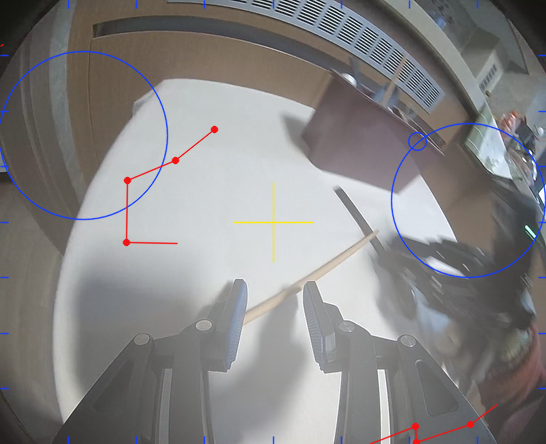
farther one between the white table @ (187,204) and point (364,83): point (364,83)
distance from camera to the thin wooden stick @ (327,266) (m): 0.16
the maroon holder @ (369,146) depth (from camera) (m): 0.20
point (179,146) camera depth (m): 0.17
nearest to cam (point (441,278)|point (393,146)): point (441,278)
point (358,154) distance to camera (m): 0.21
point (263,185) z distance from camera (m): 0.18
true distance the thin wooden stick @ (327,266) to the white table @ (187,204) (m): 0.12
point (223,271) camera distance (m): 0.13
